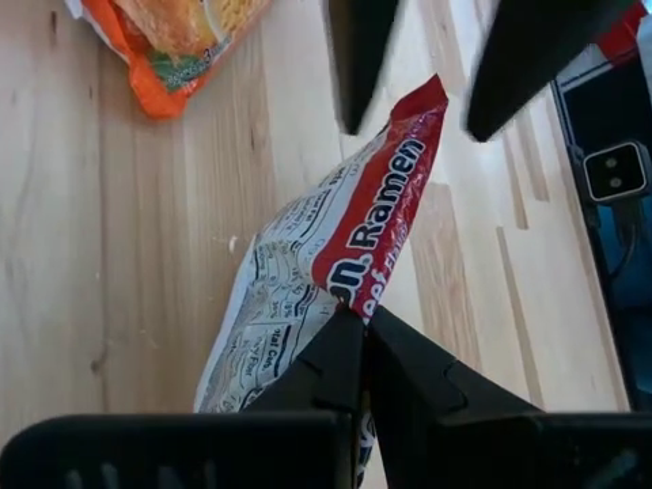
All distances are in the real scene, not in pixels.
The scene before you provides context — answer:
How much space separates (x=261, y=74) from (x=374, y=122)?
0.076 m

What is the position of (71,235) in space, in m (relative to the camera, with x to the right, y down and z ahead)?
(-0.093, -0.003, 0.159)

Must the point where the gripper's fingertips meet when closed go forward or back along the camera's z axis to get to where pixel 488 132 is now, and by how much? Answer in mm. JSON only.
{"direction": "forward", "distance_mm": 21}

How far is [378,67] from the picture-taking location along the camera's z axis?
105mm

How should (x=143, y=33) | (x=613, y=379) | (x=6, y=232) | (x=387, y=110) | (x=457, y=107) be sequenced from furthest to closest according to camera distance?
(x=613, y=379) → (x=457, y=107) → (x=387, y=110) → (x=143, y=33) → (x=6, y=232)

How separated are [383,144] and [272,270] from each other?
0.050 meters

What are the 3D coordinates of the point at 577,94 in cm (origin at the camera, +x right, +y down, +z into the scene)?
(148.2, -88.2, 258.5)

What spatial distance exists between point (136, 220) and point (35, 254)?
37 mm

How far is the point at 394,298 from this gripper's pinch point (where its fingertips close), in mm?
138

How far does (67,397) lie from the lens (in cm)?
14.6

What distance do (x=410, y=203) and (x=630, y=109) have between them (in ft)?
9.200

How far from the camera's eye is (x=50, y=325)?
148 mm

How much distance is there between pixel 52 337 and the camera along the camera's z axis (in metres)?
0.147

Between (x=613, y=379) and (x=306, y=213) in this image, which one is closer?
(x=306, y=213)

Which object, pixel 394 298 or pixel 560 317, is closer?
pixel 394 298

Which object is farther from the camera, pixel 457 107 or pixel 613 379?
pixel 613 379

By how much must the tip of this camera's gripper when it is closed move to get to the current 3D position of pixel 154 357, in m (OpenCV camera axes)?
(-0.074, 0.023, 0.055)

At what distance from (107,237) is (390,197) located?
11.2 cm

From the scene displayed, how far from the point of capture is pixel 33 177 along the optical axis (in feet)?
0.513

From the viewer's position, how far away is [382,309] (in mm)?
103

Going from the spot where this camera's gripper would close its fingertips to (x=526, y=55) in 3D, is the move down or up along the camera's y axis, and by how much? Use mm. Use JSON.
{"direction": "up", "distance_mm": 69}

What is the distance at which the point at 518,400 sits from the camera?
0.062 m

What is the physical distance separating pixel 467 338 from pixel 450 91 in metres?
0.182

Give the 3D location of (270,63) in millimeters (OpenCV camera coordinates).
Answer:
(-29, -97, 235)

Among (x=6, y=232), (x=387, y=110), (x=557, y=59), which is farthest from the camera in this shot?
(x=387, y=110)

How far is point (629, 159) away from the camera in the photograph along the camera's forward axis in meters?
0.379

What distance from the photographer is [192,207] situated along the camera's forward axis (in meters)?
0.189
